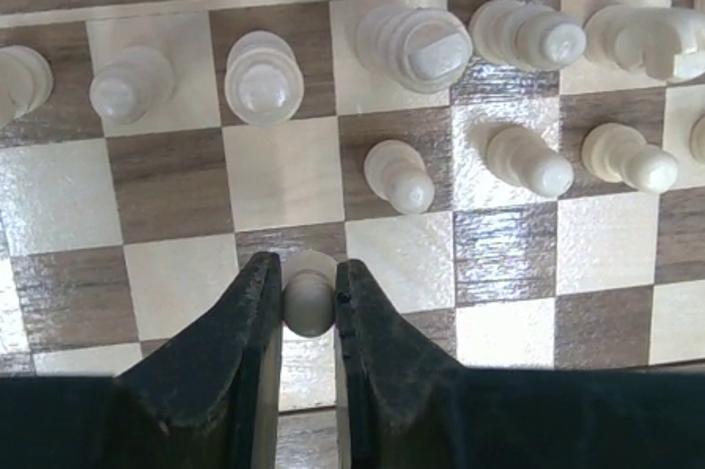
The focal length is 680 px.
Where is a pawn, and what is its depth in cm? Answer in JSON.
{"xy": [622, 159], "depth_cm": 17.3}
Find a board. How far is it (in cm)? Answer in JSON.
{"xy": [21, 252], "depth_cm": 18.4}
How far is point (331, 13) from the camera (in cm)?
17.4
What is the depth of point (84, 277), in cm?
18.8
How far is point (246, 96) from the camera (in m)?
0.131
